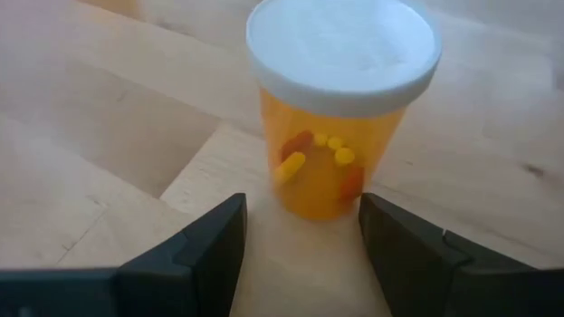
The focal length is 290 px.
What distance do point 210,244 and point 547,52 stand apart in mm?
192

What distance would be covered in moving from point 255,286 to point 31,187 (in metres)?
0.112

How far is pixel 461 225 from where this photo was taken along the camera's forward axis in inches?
4.08

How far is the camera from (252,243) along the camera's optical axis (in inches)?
4.19

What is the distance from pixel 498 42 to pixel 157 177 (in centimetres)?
19.1

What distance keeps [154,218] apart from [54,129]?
0.276 feet

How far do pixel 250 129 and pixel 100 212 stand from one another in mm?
72

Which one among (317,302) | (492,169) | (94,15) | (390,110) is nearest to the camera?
(390,110)

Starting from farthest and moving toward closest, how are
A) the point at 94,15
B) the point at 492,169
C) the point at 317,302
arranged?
1. the point at 94,15
2. the point at 492,169
3. the point at 317,302

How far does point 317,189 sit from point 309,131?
0.026 meters

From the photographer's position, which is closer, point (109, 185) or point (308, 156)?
point (308, 156)

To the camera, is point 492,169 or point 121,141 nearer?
point 492,169

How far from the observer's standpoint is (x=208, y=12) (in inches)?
8.05

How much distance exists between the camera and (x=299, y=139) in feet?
0.257

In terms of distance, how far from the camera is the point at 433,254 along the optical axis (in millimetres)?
66

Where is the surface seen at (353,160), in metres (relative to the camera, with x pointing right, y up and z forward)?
(0.020, -0.001, 0.082)

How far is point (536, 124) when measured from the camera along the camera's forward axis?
0.413 ft

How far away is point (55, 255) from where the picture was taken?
11.0cm

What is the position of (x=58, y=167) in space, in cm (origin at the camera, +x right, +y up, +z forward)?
(-10.4, -0.4, 13.5)

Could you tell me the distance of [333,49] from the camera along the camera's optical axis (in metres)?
0.066

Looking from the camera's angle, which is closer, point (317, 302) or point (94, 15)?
point (317, 302)

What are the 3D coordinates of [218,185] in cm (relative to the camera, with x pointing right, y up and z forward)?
(-2.6, -1.1, 12.2)

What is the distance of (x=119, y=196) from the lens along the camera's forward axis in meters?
0.123
